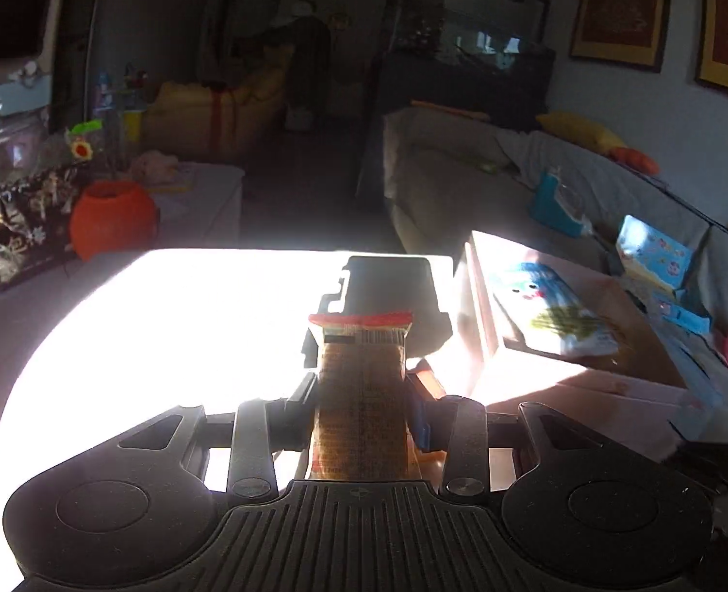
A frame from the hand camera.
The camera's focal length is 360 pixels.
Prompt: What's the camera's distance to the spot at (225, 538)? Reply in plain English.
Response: Its depth is about 46 mm.

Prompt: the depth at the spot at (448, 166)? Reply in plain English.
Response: It's about 1320 mm away.

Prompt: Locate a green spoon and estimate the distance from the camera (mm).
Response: There isn't a green spoon in this view.

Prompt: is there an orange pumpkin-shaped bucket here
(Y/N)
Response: Y

